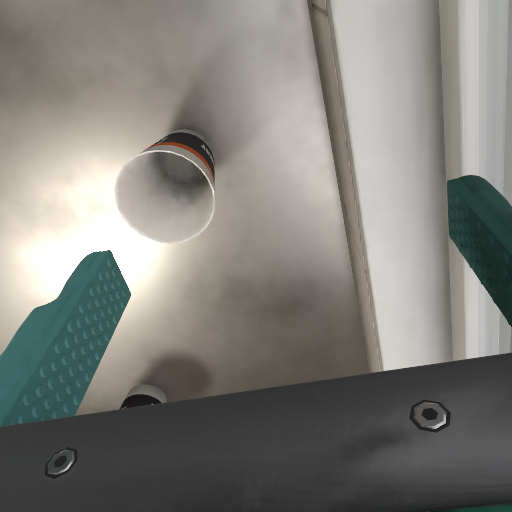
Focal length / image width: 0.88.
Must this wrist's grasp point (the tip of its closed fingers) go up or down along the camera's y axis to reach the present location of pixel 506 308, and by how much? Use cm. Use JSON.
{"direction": "down", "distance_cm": 1.7}

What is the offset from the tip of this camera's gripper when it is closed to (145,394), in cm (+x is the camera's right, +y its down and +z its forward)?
(-15.7, 19.3, 46.7)

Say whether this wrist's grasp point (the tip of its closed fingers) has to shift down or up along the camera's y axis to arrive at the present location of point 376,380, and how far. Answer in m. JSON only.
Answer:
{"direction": "down", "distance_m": 0.022}

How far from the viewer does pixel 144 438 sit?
0.064 metres

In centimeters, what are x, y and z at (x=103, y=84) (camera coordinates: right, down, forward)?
(-14.5, -16.3, 43.1)

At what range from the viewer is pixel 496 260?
108 millimetres

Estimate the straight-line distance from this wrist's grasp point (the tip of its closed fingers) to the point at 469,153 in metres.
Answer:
0.175

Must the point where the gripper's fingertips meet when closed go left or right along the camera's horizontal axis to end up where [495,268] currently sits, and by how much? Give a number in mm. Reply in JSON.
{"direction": "right", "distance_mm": 51}

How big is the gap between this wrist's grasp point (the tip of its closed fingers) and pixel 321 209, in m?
0.345

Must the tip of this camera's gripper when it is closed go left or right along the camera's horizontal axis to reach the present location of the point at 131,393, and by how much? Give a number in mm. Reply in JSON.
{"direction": "left", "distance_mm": 178}

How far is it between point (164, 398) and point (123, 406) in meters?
0.059

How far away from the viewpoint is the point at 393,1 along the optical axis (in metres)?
0.261

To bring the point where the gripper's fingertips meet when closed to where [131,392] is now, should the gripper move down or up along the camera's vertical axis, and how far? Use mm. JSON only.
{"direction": "down", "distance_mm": 194}

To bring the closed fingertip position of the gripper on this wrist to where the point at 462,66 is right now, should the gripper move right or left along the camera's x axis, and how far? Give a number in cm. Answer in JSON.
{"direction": "right", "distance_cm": 10.4}

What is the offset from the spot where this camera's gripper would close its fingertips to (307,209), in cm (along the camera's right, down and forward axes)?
(4.9, -4.5, 33.7)

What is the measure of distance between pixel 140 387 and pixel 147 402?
0.032m

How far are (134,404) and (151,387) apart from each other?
0.128ft

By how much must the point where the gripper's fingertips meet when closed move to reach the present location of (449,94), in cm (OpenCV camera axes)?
(10.8, -9.1, 11.7)

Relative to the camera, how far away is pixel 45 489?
0.061 meters

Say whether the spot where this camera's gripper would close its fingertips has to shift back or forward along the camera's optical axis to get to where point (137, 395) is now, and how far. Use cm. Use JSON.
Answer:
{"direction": "forward", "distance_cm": 46.4}
